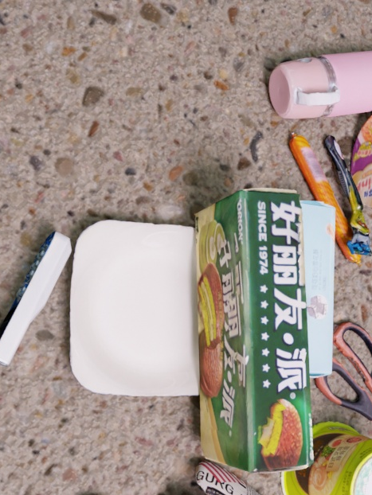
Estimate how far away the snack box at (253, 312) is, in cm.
65.9
